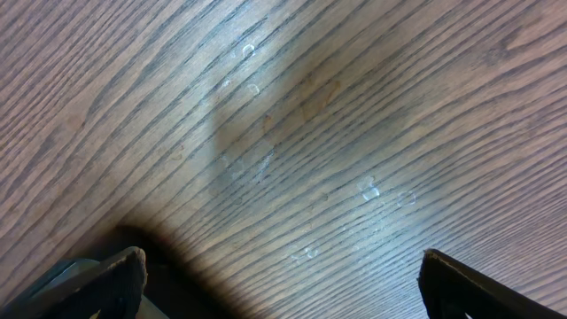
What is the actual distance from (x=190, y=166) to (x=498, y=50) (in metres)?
0.188

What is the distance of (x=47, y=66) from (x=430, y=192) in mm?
242

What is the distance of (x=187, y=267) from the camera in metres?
0.209

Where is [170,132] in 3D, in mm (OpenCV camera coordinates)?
(-67, -16, 174)

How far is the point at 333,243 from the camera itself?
0.650ft

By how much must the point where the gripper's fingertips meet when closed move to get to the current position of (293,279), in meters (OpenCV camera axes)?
(0.009, 0.054, 0.115)

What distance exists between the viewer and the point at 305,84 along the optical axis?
0.163 meters

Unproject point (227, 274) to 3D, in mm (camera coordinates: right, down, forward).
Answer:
(-39, 85, 210)

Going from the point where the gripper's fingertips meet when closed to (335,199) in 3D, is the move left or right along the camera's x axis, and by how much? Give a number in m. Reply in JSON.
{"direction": "right", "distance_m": 0.035}

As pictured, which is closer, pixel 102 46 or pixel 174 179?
pixel 102 46

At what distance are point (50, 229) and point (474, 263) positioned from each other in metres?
0.301

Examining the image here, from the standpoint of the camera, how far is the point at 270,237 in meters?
0.198

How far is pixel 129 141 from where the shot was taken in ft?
0.581

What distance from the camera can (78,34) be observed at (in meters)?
0.156

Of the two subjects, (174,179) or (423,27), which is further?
(174,179)

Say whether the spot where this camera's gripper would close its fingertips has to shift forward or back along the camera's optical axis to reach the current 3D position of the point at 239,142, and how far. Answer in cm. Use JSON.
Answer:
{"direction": "forward", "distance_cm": 8.1}

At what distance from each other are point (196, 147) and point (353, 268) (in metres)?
0.138

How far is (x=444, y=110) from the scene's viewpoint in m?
0.165

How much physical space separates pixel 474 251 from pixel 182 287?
0.667ft

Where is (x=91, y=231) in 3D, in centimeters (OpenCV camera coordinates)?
(-13.3, 5.2, 20.0)

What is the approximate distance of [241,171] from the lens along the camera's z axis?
18.2cm

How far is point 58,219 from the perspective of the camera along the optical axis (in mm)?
198

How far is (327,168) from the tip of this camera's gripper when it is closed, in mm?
94

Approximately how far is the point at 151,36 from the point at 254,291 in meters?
0.183

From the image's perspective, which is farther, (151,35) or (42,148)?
(42,148)
